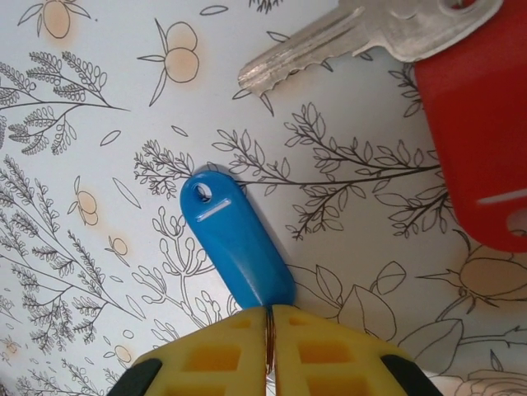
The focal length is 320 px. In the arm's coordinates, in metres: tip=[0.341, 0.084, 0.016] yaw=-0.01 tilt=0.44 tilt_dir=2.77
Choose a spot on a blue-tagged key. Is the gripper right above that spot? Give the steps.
Blue-tagged key: at (237, 247)
Where the gripper would land: (277, 309)
Gap right in the picture: about -0.010 m
Gap up in the picture: about 0.021 m
Picture right, in the arm's axes = (cos(yaw), sin(yaw)) = (cos(-0.01), sin(-0.01)) = (1.000, -0.010)
Picture up, in the arm's axes = (-sin(yaw), cos(yaw)) = (0.010, 1.000)
Move = gap right * picture right + gap up * picture up = -0.010 * (1.000, -0.010) + 0.021 * (0.010, 1.000) = (-0.010, 0.021) m
Target = tip + move = (0.341, 0.084) + (-0.010, 0.021) = (0.331, 0.105) m
Length of the move = sqrt((-0.010)^2 + 0.021^2) = 0.023 m
Lined up (within 0.02 m)? 0.023 >= 0.02, so no
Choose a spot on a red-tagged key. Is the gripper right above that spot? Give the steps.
Red-tagged key: at (473, 140)
Where the gripper would land: (277, 309)
Gap right in the picture: about 0.043 m
Gap up in the picture: about 0.053 m
Picture right, in the arm's axes = (cos(yaw), sin(yaw)) = (cos(-0.01), sin(-0.01)) = (1.000, -0.010)
Picture up, in the arm's axes = (-sin(yaw), cos(yaw)) = (0.010, 1.000)
Move = gap right * picture right + gap up * picture up = 0.043 * (1.000, -0.010) + 0.053 * (0.010, 1.000) = (0.044, 0.053) m
Target = tip + move = (0.341, 0.084) + (0.044, 0.053) = (0.385, 0.137) m
Length of the move = sqrt(0.044^2 + 0.053^2) = 0.069 m
Lined up (within 0.02 m)? 0.069 >= 0.02, so no
